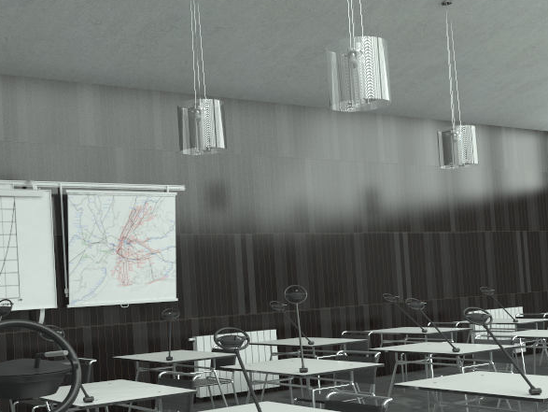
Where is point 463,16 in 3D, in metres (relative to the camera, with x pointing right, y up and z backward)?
(1.92, 1.92, -8.75)

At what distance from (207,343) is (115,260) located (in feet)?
4.49

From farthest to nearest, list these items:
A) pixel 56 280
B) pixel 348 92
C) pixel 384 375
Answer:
pixel 384 375 → pixel 56 280 → pixel 348 92

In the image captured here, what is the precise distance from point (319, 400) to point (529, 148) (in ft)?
26.1

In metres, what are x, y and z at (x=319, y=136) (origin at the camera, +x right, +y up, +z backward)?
(0.53, 0.81, -9.91)

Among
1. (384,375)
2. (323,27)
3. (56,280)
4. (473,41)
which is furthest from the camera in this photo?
(384,375)

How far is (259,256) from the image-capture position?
9.12m

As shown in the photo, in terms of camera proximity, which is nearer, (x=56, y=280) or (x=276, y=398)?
(x=56, y=280)

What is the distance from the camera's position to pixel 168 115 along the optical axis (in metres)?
8.63

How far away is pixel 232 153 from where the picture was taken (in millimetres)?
9080

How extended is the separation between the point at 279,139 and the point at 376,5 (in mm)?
2029

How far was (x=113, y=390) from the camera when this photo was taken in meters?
4.57

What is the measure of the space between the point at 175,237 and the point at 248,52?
6.51 ft

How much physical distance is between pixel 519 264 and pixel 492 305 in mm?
854

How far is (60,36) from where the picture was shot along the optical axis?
7252 mm

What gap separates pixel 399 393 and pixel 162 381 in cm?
414

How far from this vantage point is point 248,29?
7.94 meters

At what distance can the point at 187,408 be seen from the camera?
15.7 ft

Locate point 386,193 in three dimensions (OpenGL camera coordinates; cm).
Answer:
(140, 15, -1048)

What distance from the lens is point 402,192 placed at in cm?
1066

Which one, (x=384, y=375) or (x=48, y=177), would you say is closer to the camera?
(x=48, y=177)

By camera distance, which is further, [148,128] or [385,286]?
[385,286]

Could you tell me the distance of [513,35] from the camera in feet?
31.0
